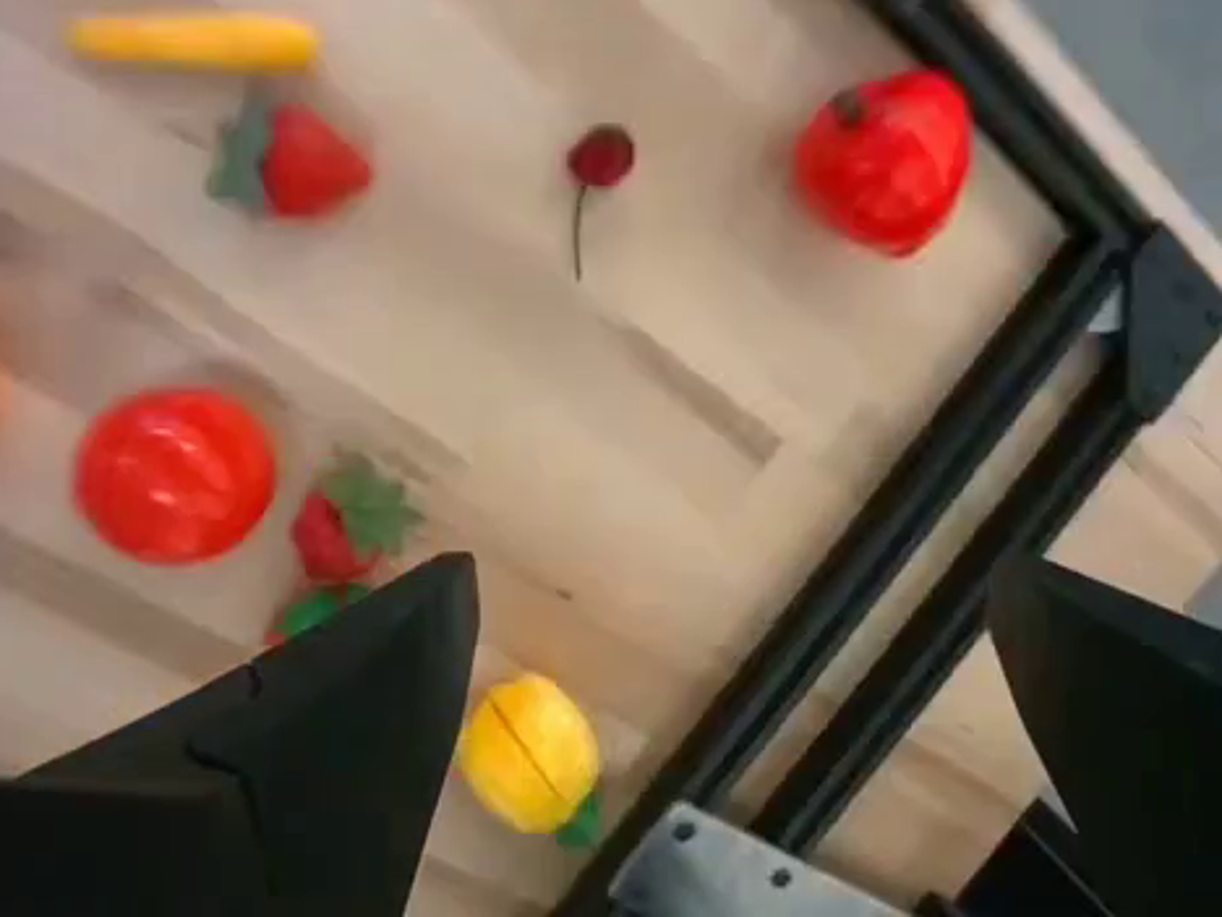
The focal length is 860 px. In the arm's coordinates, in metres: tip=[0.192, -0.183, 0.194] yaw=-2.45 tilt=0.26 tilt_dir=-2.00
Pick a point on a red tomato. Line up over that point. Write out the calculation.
Red tomato: at (173, 450)
Going straight down, the gripper lands at: (567, 356)
Error right in the picture ≈ -0.120 m
Error up in the picture ≈ -0.019 m
Picture right, in the arm's axes = (cos(yaw), sin(yaw)) = (cos(-2.45), sin(-2.45)) = (-0.770, -0.638)
Picture up, in the arm's axes = (-sin(yaw), cos(yaw)) = (0.638, -0.770)
Move = error right · picture right + error up · picture up = -0.120 · (-0.770, -0.638) + (-0.019) · (0.638, -0.770) = (0.080, 0.091) m
New position = tip + move = (0.192, -0.183) + (0.080, 0.091) = (0.272, -0.092) m
Length of the move = √(0.080² + 0.091²) = 0.121 m
Lined up before the move (within 0.02 m)? 0.121 ≥ 0.02, so no
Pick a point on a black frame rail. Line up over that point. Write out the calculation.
Black frame rail: at (1118, 254)
Going straight down, the gripper lands at: (567, 356)
Error right in the picture ≈ 0.218 m
Error up in the picture ≈ 0.036 m
Picture right, in the arm's axes = (cos(yaw), sin(yaw)) = (cos(-2.45), sin(-2.45)) = (-0.770, -0.638)
Picture up, in the arm's axes = (-sin(yaw), cos(yaw)) = (0.638, -0.770)
Move = error right · picture right + error up · picture up = 0.218 · (-0.770, -0.638) + 0.036 · (0.638, -0.770) = (-0.145, -0.167) m
New position = tip + move = (0.192, -0.183) + (-0.145, -0.167) = (0.047, -0.350) m
Length of the move = √((-0.145)² + (-0.167)²) = 0.221 m
Lined up before the move (within 0.02 m)? 0.221 ≥ 0.02, so no
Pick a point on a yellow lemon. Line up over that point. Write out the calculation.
Yellow lemon: at (528, 751)
Going straight down, the gripper lands at: (567, 356)
Error right in the picture ≈ -0.021 m
Error up in the picture ≈ -0.132 m
Picture right, in the arm's axes = (cos(yaw), sin(yaw)) = (cos(-2.45), sin(-2.45)) = (-0.770, -0.638)
Picture up, in the arm's axes = (-sin(yaw), cos(yaw)) = (0.638, -0.770)
Move = error right · picture right + error up · picture up = -0.021 · (-0.770, -0.638) + (-0.132) · (0.638, -0.770) = (-0.068, 0.115) m
New position = tip + move = (0.192, -0.183) + (-0.068, 0.115) = (0.124, -0.068) m
Length of the move = √((-0.068)² + 0.115²) = 0.134 m
Lined up before the move (within 0.02 m)? 0.134 ≥ 0.02, so no
